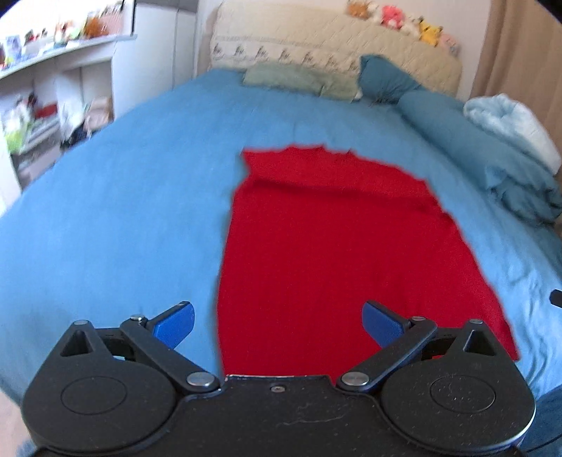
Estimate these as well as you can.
Can the camera see the red garment right now? Yes
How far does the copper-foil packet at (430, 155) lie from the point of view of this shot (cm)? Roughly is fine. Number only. Copper-foil packet not found
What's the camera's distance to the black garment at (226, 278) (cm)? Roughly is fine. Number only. No black garment in view
Check whether the distance from the camera to point (200, 259) is below 76 centimeters. Yes
Where in the image do you see the blue bed sheet, and how far from the camera (in cm)? (123, 211), 35 centimeters
